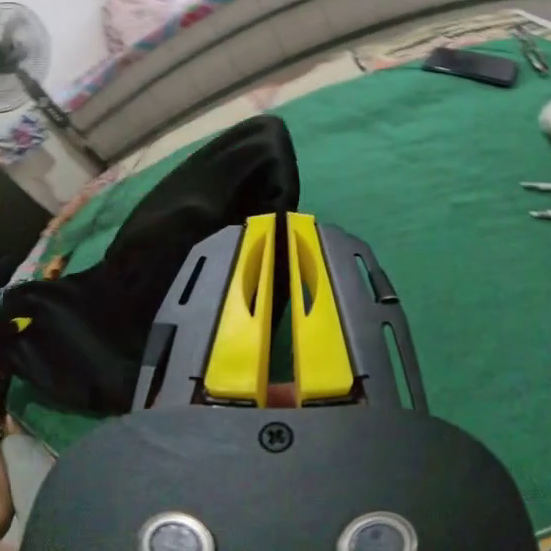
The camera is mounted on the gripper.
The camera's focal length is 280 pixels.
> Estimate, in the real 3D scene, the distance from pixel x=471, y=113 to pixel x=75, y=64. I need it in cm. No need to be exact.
Estimated: 250cm.
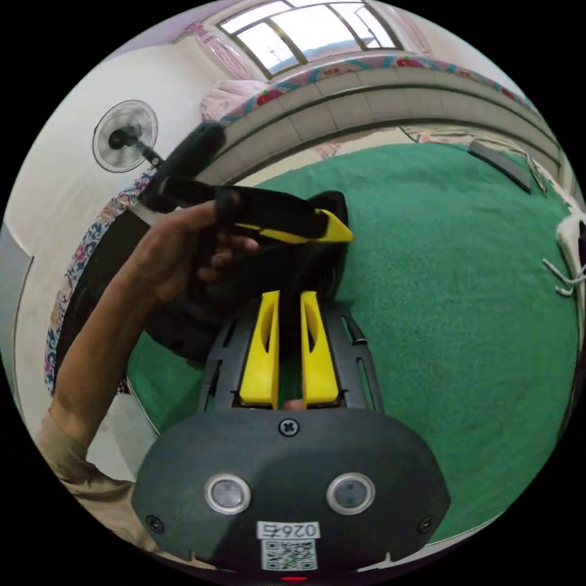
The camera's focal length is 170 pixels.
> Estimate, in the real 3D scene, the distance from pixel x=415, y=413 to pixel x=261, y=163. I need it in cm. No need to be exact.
Estimated: 148cm.
